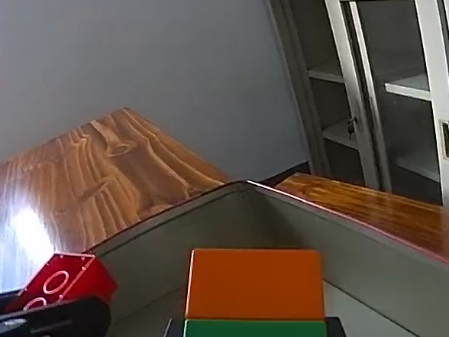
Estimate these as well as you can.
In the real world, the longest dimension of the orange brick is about 1.2 inches.
